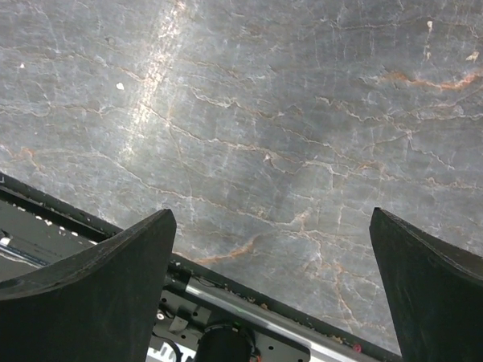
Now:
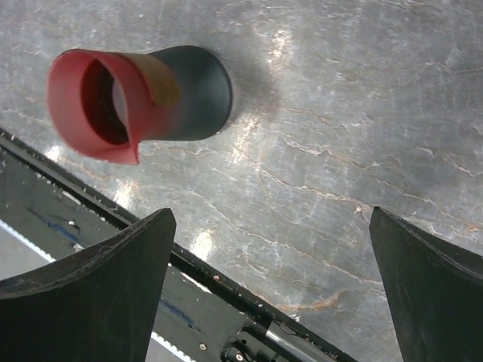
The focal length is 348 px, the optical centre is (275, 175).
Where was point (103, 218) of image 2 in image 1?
out of view
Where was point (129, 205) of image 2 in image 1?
[21, 173]
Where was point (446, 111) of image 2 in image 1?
[338, 64]
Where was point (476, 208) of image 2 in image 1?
[365, 148]
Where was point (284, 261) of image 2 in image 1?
[200, 214]
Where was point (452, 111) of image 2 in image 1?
[343, 63]
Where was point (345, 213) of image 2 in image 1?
[255, 162]
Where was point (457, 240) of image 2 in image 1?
[351, 177]
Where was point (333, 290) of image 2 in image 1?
[247, 237]
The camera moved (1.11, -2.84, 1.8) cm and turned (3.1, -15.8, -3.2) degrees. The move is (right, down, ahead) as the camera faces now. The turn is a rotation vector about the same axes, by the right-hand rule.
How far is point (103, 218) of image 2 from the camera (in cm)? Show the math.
Same point in image 1: out of view, so can't triangulate
Depth by eye ≈ 44.1 cm
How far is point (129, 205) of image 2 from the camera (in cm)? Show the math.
Same point in image 1: (21, 173)
Lens distortion: small
Without the rotation = (21, 173) rotated by (-3.1, 15.8, 3.2) degrees = (146, 181)
Shift in y = 181 − 205 = -24 px
Pixels from centre = 181 − 175 = 6 px
Depth = (focal length × move down − pixels from centre × move ahead) ÷ shift = (348 × (-2.84) − 6 × 1.8) ÷ (-24) = (-988.32 − 10.8) ÷ (-24) = -999.12 ÷ (-24) = 41.6 cm
